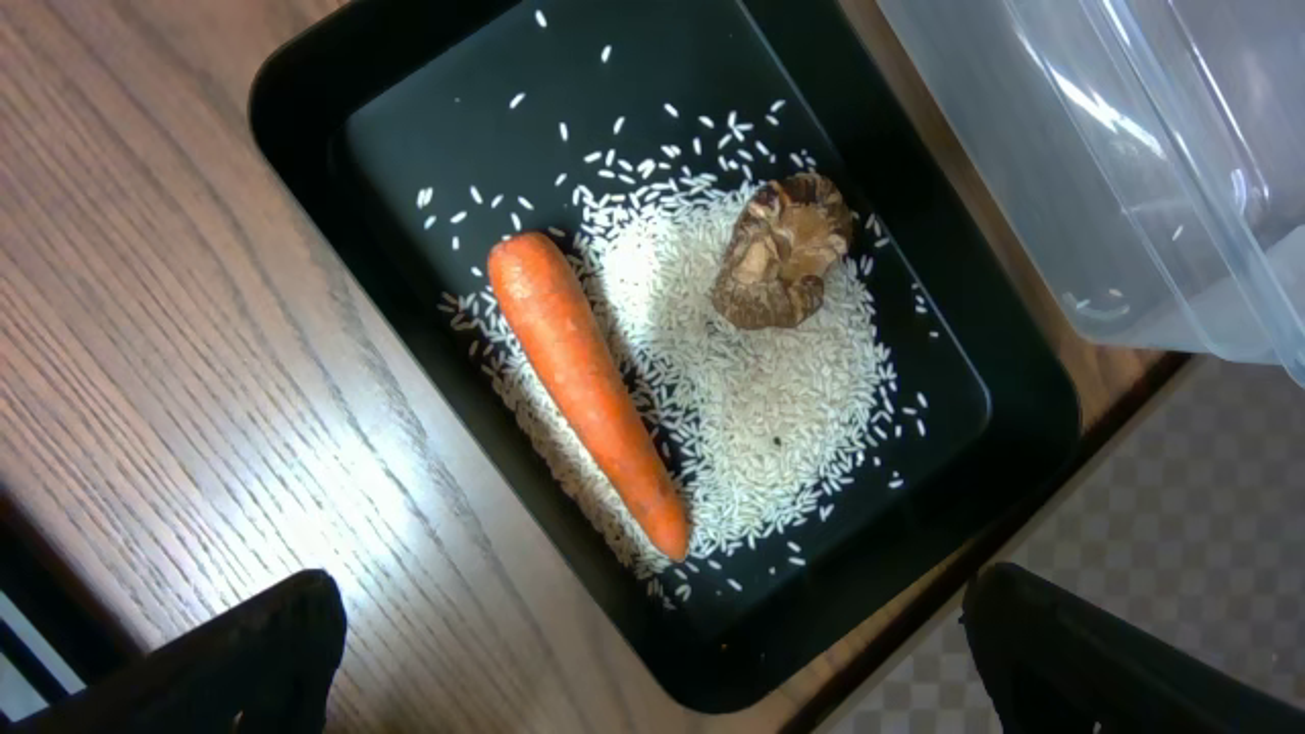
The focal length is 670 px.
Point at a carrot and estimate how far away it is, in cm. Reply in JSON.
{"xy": [537, 286], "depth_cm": 22.7}
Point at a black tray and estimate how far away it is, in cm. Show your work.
Pixel: (382, 121)
Opposite edges: (460, 418), (891, 98)
Apparent size = √((891 - 460)² + (418 - 98)²) = 537 px
Actual size ≈ 19.5 cm
Distance = focal length · actual size / apparent size = 670 · 19.5 / 537 = 24.3 cm
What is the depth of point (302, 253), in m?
0.247
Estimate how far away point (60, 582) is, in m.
0.245
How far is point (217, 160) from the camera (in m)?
0.242
